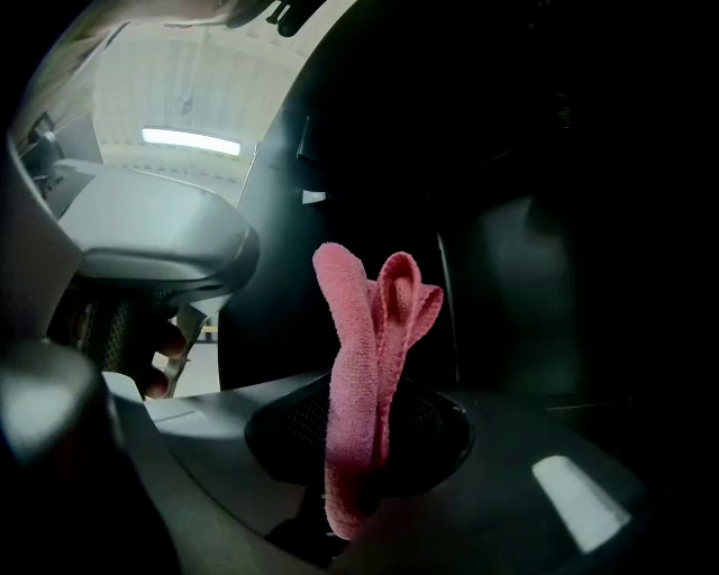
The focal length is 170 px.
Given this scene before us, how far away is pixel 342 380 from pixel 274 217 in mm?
133

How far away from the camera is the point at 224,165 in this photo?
170.9 centimetres

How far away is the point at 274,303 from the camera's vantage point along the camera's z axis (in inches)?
4.64

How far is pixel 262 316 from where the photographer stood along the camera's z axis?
0.110m

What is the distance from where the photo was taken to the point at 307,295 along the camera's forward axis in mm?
135

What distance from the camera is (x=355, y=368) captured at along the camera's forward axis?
0.069 metres

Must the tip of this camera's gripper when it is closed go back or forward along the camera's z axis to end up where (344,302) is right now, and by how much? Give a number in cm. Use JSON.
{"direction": "back", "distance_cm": 2.6}

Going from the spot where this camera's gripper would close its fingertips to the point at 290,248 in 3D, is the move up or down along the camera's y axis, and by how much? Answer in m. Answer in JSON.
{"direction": "up", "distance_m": 0.082}

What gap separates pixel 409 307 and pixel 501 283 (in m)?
0.237

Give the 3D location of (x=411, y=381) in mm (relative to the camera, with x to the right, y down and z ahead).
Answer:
(25, 49, 77)

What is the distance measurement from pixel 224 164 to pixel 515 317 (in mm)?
3139

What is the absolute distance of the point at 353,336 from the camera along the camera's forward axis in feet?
0.241

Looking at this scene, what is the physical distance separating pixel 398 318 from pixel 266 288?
9.5 cm

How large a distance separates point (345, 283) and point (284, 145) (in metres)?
0.178

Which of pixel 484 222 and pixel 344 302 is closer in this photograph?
pixel 344 302

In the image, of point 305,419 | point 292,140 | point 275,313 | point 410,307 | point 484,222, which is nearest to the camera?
point 305,419

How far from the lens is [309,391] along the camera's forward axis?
0.067 meters

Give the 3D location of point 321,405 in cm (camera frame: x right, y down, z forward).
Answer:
(-2.1, 6.4, 7.6)

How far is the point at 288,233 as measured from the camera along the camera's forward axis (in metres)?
0.135

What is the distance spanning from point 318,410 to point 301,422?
0.013 metres

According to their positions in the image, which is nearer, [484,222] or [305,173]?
[305,173]

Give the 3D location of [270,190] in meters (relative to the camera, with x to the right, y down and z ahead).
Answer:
(-0.082, -0.083, 0.130)

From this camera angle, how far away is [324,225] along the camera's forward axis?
15.9cm

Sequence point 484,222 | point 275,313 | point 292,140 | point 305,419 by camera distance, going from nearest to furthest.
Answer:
point 305,419 < point 275,313 < point 292,140 < point 484,222

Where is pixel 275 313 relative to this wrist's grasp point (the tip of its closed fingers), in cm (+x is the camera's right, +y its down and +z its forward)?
(-5.7, -3.0, 1.0)

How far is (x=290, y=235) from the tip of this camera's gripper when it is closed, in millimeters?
112

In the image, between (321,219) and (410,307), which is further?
(321,219)
